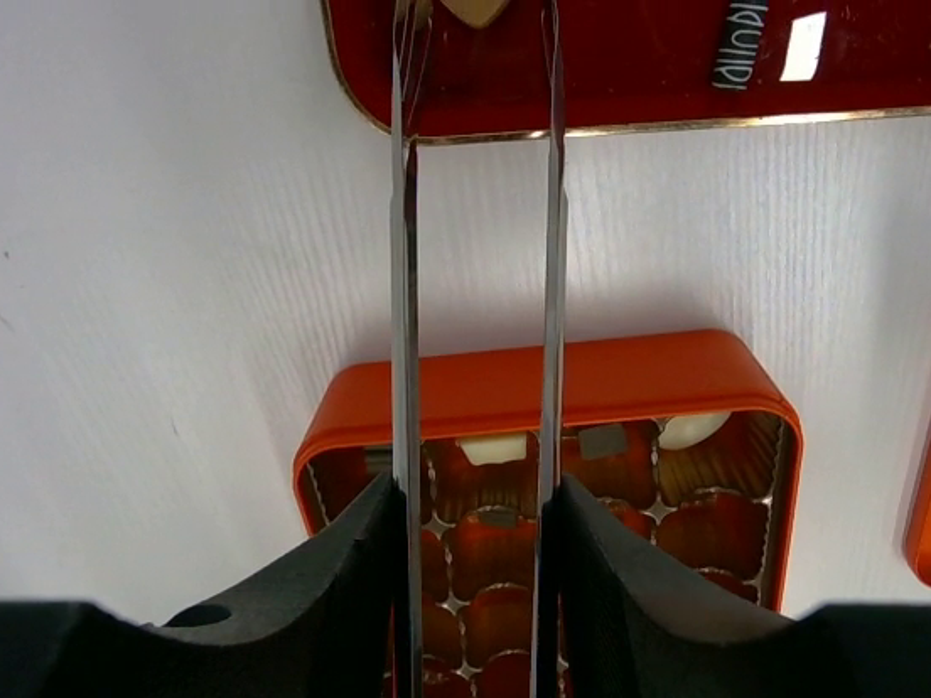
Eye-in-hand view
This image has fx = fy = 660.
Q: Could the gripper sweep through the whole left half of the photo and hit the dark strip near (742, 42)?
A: no
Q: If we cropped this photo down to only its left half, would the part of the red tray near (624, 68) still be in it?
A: no
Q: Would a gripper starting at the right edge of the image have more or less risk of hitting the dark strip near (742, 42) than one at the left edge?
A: more
